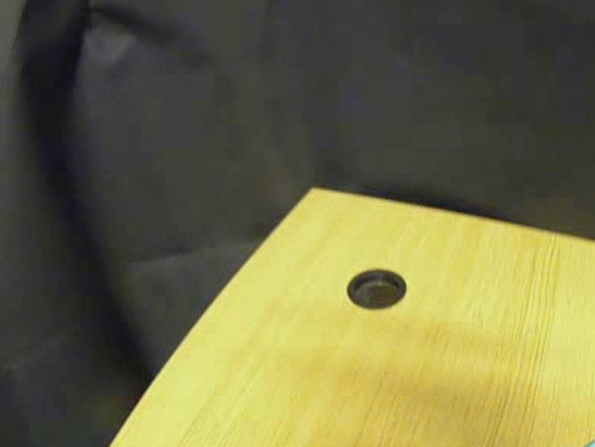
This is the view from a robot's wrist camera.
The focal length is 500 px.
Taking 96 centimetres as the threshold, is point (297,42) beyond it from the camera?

no

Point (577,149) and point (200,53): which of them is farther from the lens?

point (200,53)

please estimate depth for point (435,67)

about 42.6 centimetres

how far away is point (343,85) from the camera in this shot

about 49.4 centimetres

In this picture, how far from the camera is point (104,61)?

about 48.9 centimetres

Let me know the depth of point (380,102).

about 48.4 centimetres

